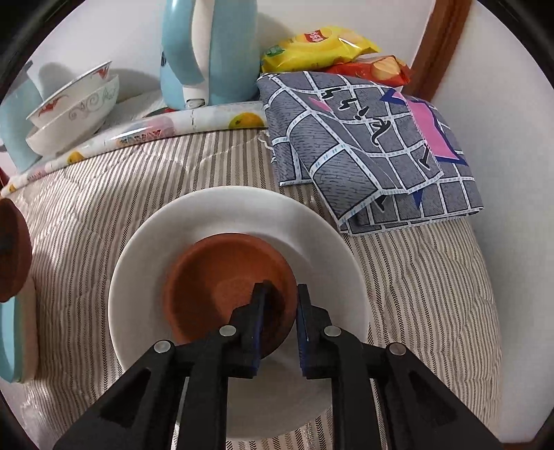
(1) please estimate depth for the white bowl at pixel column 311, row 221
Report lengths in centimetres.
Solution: 10.8 centimetres.
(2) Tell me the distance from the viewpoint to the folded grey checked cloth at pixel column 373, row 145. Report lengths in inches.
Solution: Maybe 7.1 inches.
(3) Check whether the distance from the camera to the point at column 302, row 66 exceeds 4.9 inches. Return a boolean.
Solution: true
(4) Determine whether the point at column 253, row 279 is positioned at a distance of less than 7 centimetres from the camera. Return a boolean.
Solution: false
